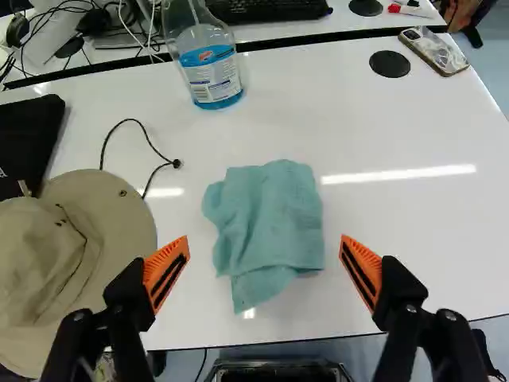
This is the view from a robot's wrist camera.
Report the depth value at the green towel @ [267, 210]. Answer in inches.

approximately 10.9 in

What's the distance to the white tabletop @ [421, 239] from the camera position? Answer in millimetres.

approximately 293 mm

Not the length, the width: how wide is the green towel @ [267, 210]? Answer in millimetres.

approximately 169 mm

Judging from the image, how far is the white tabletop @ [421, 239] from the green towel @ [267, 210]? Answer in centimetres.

approximately 24.5 cm

